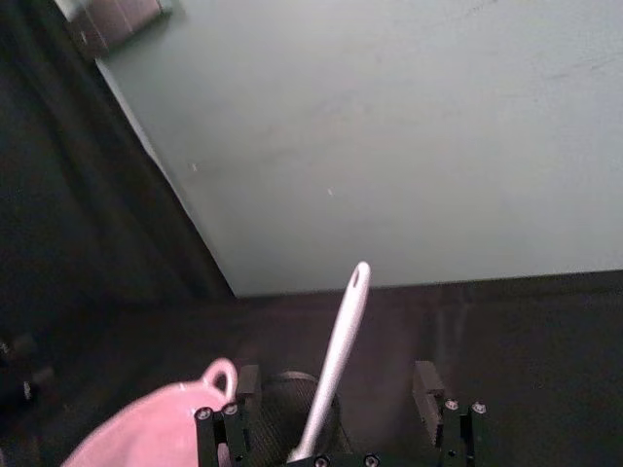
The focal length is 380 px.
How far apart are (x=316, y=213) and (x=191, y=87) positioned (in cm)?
38.5

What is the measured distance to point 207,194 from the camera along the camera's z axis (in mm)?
964

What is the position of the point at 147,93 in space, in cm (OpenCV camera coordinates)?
(-37.6, -32.3, 87.6)

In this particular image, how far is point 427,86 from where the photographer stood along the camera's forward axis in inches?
25.22

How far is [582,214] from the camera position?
64.8 centimetres

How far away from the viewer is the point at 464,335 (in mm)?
376

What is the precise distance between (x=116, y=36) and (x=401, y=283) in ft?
2.64

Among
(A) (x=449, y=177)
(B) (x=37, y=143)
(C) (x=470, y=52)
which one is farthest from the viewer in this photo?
(B) (x=37, y=143)

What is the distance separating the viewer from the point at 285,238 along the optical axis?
3.077 ft

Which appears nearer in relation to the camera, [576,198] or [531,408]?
[531,408]

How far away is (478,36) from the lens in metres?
0.58

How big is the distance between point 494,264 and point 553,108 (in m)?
0.31

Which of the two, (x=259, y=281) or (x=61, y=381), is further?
(x=259, y=281)

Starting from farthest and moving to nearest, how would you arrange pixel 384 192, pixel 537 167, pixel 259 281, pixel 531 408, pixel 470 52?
pixel 259 281 → pixel 384 192 → pixel 537 167 → pixel 470 52 → pixel 531 408

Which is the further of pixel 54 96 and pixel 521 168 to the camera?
pixel 54 96

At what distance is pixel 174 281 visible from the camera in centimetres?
102.9

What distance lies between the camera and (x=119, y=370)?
0.57 meters

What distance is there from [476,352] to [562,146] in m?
0.43

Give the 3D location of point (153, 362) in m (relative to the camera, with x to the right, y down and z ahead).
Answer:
(-0.230, 0.188, 0.556)

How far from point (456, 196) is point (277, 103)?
0.39 m

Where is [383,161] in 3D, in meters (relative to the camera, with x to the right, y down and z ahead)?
(0.139, -0.141, 0.738)

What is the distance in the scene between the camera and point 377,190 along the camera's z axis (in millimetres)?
775

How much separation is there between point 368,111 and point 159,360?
1.782 feet
